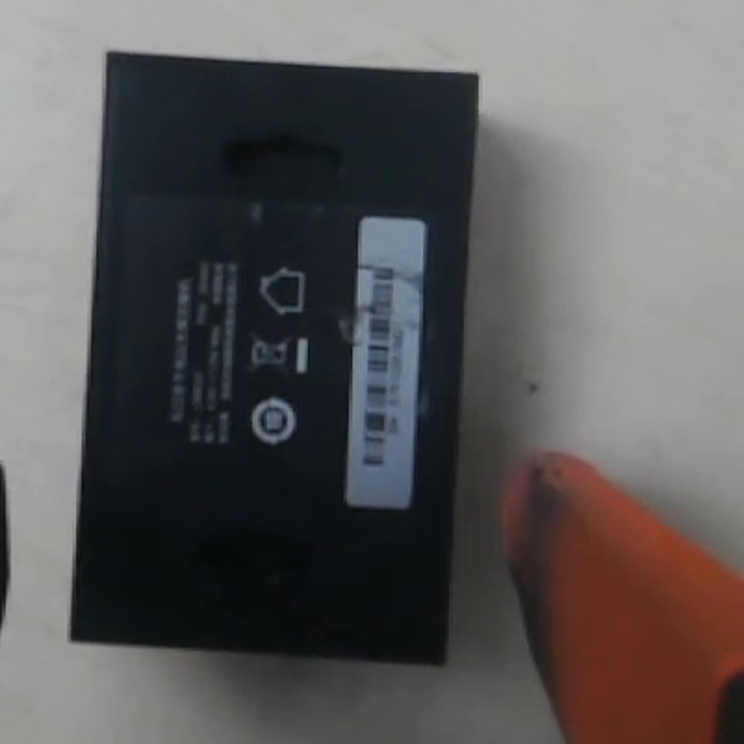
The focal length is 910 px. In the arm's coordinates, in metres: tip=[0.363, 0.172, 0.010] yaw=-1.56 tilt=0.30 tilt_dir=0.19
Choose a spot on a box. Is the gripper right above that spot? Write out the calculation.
Box: pixel (275, 346)
Spot straight below the gripper: (272, 510)
Error right in the picture ≈ -0.001 m
Error up in the picture ≈ 0.023 m
Picture right, in the arm's axes = (cos(yaw), sin(yaw)) = (cos(-1.56), sin(-1.56)) = (0.011, -1.000)
Picture up, in the arm's axes = (-sin(yaw), cos(yaw)) = (1.000, 0.011)
Move = error right · picture right + error up · picture up = -0.001 · (0.011, -1.000) + 0.023 · (1.000, 0.011) = (0.023, 0.001) m
Goal = tip + move = (0.363, 0.172) + (0.023, 0.001) = (0.386, 0.173) m
Distance to move = √(0.023² + 0.001²) = 0.023 m
Lined up (within 0.02 m)? 0.023 ≥ 0.02, so no
